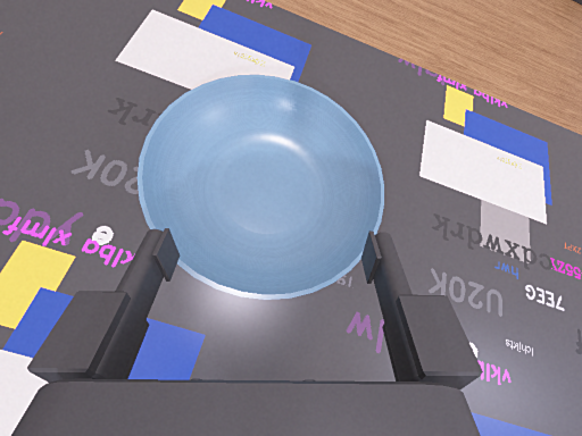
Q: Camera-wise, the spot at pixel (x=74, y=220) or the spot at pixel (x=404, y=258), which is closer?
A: spot at pixel (x=74, y=220)
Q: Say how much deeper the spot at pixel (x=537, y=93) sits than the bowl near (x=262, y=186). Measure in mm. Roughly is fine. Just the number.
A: 1402
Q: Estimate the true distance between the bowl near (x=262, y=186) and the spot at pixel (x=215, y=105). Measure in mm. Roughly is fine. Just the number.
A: 77
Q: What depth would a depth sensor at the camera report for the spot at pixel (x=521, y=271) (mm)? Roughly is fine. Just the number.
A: 268
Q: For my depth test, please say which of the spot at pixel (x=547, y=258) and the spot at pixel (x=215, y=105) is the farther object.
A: spot at pixel (x=547, y=258)
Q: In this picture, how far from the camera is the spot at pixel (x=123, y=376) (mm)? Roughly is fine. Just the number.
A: 111
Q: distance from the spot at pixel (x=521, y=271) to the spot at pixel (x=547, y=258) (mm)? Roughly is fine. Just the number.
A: 40
